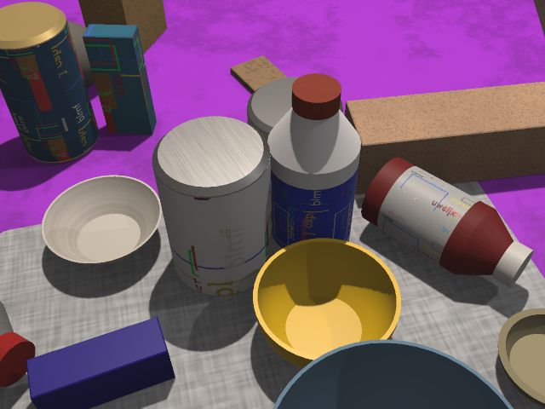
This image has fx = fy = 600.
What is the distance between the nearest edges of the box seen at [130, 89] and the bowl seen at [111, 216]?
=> 8 cm
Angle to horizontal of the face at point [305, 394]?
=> 78°
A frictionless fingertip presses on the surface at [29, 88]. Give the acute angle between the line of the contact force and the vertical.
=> 90°
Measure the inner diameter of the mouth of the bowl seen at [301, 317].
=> 9 cm
